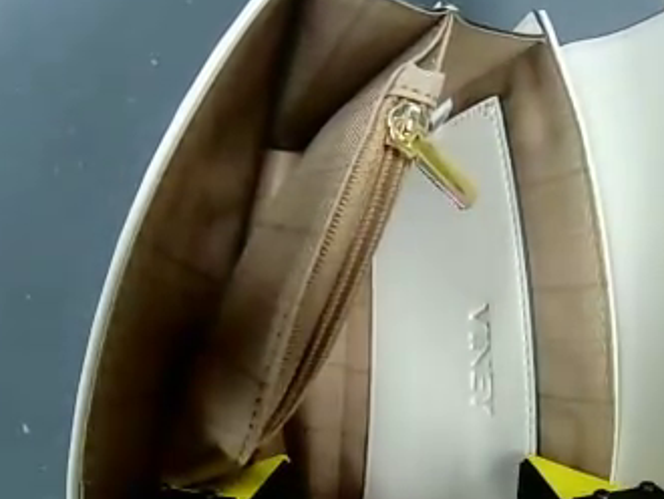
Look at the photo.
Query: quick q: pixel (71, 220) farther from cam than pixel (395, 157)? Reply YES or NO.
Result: YES
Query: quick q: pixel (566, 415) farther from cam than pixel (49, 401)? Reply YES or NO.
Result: NO
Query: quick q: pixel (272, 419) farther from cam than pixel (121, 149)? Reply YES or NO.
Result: NO
